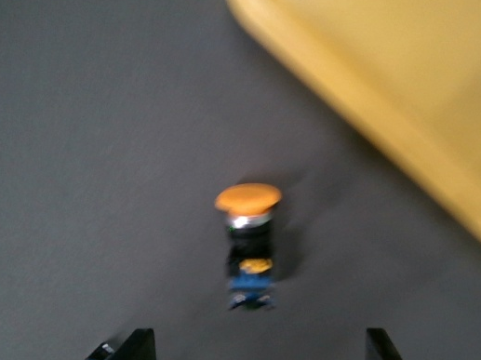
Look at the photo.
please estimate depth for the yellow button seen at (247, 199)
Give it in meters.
Depth: 0.220 meters.

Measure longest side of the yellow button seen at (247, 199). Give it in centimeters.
It's about 3.9 centimeters long.

